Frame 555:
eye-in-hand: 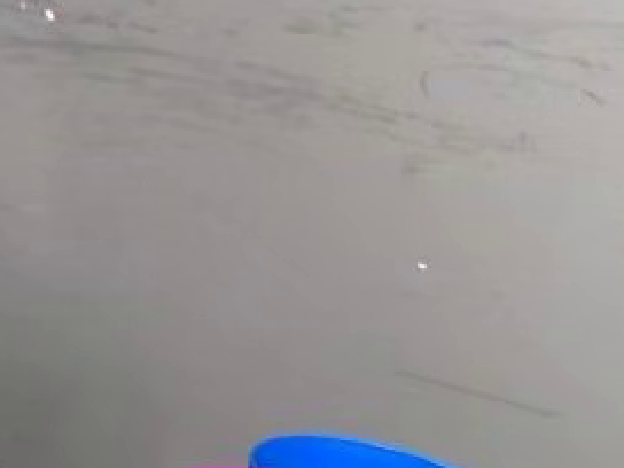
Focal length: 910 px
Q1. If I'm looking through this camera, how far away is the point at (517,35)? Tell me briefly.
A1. Maybe 22.3 inches.

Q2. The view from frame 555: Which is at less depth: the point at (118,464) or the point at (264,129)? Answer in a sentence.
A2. That's the point at (264,129).

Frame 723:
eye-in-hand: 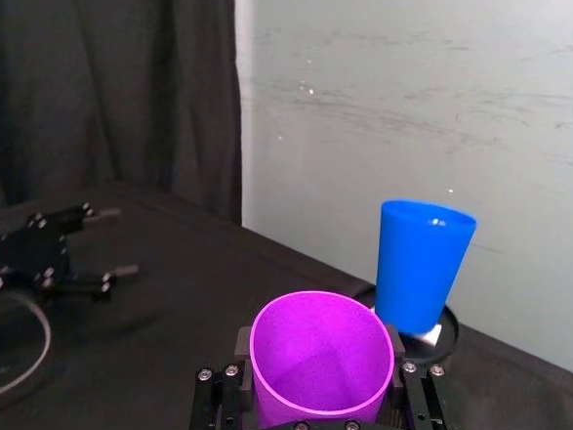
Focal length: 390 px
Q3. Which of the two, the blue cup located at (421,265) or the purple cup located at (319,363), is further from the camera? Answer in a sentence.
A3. That's the blue cup.

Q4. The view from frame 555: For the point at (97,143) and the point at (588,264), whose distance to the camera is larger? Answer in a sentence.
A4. The point at (97,143) lies farther out.

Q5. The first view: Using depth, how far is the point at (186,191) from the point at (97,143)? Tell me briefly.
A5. Around 3.5 inches, point to point.

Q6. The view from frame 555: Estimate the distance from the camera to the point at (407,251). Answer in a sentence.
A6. The camera is 25.4 inches from the point at (407,251).

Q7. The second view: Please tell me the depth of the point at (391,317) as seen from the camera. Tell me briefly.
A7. 10.4 inches or so.

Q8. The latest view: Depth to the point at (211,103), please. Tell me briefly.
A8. Around 34.3 inches.

